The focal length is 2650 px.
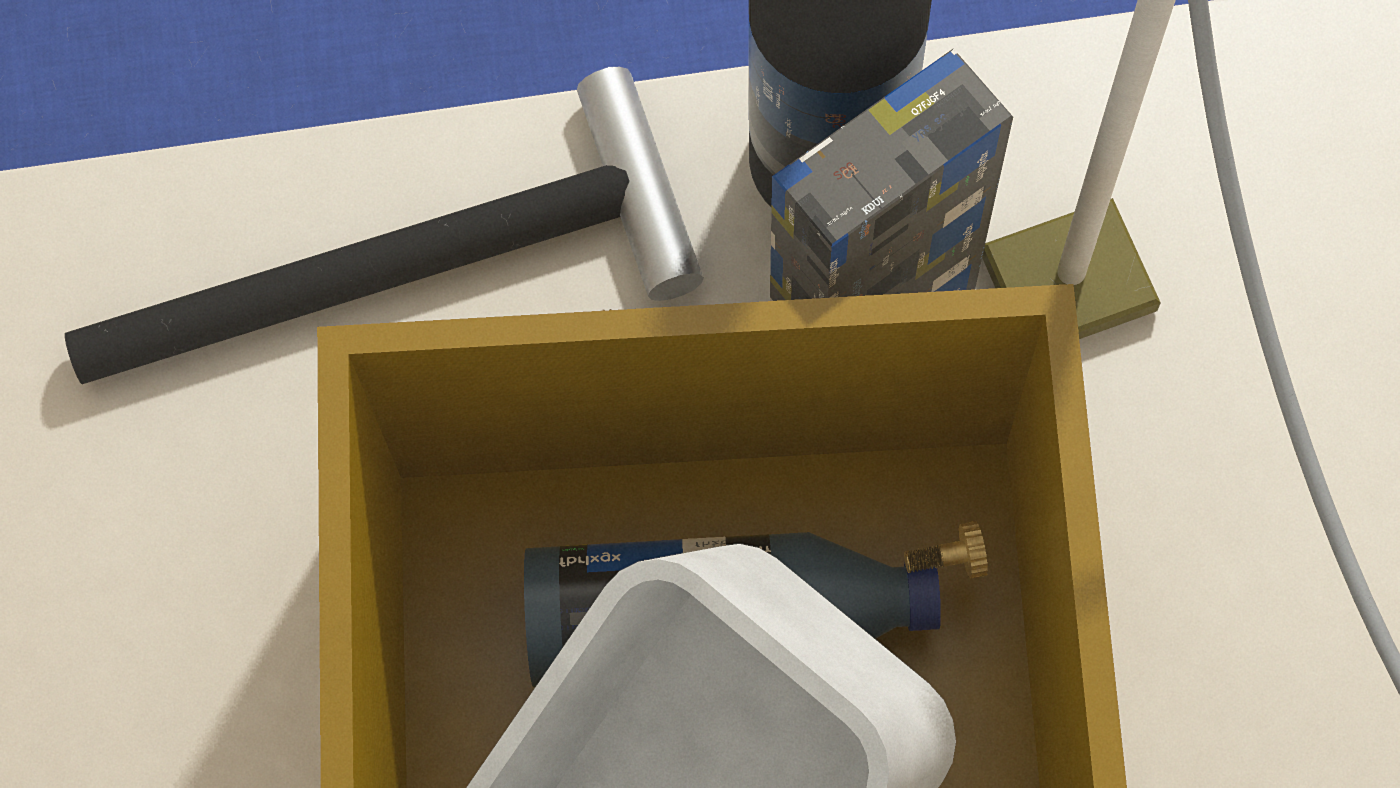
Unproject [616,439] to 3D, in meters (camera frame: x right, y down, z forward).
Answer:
(-0.037, 0.020, 1.169)

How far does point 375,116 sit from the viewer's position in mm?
2242

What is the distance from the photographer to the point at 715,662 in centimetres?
104.7

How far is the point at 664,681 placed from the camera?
3.462 feet

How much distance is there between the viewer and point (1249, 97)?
1262 millimetres

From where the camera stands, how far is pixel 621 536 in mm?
1194

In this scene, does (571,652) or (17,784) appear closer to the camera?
(571,652)

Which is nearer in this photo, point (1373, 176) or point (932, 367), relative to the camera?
point (932, 367)

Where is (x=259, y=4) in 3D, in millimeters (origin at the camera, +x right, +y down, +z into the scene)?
(-378, -334, 2278)

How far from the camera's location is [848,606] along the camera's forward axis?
3.702 ft

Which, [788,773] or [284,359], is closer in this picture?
[788,773]

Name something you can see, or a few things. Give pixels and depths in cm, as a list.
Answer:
- bolt (953, 553): 113.6 cm
- box (894, 193): 104.0 cm

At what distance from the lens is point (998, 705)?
3.827 feet

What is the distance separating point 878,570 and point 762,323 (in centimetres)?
14.9

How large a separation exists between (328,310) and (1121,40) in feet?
1.309

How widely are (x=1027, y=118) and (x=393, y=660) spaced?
0.397 m

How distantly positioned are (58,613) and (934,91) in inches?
18.11

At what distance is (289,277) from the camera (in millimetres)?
1214
